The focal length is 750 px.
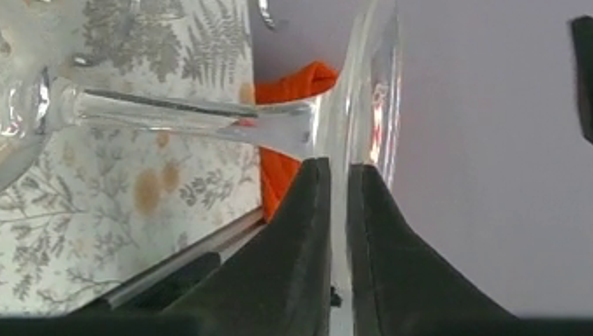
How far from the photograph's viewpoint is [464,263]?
35.74 inches

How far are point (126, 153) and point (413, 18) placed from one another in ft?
1.29

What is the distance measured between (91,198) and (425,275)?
1.766ft

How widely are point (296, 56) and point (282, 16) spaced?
2.09 inches

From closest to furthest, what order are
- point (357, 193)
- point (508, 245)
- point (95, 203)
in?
point (357, 193) → point (95, 203) → point (508, 245)

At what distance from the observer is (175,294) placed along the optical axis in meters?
0.68

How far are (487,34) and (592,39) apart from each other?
1.390 ft

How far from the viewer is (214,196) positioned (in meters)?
0.78

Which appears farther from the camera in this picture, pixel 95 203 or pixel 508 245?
pixel 508 245

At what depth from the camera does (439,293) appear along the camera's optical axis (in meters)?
0.08

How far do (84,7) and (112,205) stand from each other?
6.26 inches

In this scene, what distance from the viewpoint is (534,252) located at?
874 millimetres

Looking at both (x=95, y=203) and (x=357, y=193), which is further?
(x=95, y=203)

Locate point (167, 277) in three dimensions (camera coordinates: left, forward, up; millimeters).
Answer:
(110, 678, -93)

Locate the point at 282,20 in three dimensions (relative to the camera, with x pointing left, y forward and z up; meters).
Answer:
(0.016, 0.928, 0.185)

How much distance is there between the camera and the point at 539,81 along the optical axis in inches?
32.66

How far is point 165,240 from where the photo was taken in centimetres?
69.9

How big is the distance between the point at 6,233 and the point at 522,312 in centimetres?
60.5

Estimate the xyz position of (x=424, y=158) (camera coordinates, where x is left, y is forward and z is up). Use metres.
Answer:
(-0.154, 0.898, 0.013)

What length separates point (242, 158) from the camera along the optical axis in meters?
0.84

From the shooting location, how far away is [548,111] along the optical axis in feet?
2.73

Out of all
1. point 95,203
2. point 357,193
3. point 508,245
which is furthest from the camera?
point 508,245
